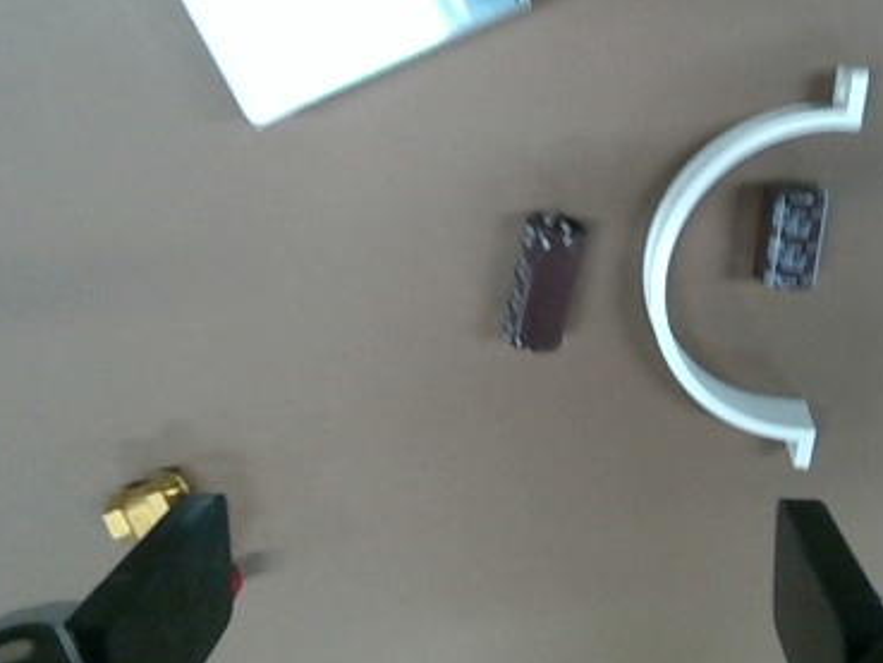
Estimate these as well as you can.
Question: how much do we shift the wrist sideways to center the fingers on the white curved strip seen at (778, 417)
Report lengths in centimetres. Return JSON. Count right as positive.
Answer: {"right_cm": 11.9}

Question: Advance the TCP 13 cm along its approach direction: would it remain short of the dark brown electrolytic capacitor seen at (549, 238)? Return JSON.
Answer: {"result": true}

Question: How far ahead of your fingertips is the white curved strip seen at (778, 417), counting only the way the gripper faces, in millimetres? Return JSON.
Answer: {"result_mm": 292}

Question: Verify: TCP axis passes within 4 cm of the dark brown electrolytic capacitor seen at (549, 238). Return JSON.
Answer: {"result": true}

